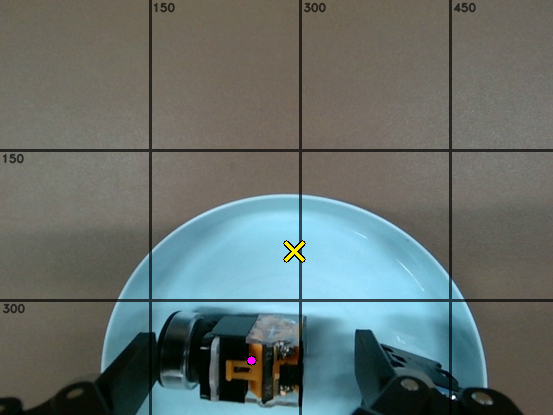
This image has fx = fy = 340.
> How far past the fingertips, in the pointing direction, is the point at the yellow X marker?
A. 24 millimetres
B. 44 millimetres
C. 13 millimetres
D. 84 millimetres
C. 13 millimetres
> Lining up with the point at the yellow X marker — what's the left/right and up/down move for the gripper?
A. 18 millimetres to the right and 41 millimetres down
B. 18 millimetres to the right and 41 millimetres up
B. 18 millimetres to the right and 41 millimetres up
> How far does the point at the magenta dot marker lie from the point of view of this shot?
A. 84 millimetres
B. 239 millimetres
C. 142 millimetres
C. 142 millimetres
